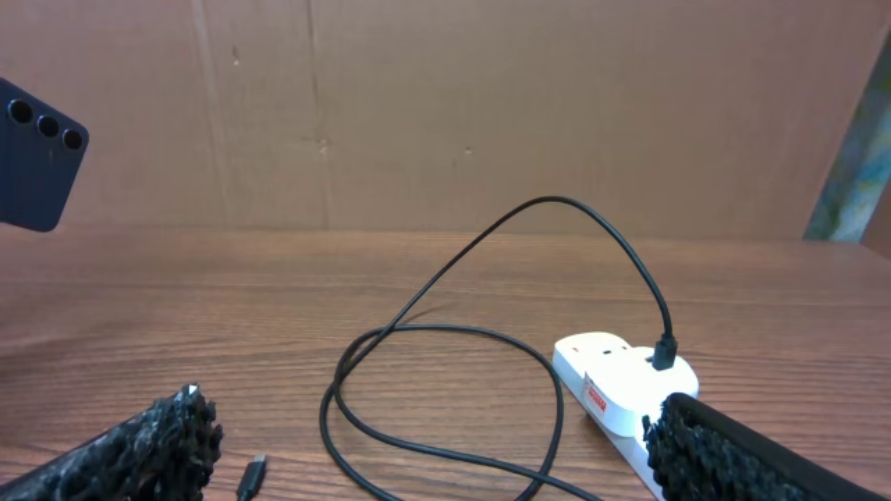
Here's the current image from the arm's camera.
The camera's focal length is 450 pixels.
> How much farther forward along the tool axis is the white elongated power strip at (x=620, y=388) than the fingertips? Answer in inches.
5.9 in
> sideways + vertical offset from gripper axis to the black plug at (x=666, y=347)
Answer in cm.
right 14.2 cm; down 10.5 cm
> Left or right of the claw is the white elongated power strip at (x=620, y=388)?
right
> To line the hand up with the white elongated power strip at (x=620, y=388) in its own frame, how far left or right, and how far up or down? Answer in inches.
right 4.4 in; down 5.0 in
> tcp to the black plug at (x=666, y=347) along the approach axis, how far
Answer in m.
0.164 m
